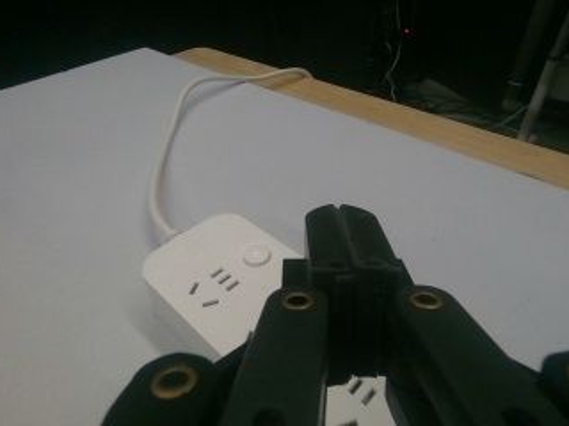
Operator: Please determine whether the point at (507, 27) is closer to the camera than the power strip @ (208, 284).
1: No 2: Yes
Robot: 1: No
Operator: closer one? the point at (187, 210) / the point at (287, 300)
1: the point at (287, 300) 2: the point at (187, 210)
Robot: 1: the point at (287, 300)
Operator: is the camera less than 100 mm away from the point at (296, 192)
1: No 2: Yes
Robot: 1: No
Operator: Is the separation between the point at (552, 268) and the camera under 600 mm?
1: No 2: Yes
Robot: 2: Yes
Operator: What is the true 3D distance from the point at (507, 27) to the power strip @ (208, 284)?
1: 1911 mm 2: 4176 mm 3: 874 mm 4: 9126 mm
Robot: 1: 1911 mm
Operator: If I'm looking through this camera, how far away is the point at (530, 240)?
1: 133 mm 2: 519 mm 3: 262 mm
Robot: 3: 262 mm
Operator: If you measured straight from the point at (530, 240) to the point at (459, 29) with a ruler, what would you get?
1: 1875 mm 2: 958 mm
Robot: 1: 1875 mm
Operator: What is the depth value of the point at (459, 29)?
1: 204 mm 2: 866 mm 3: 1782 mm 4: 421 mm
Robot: 3: 1782 mm
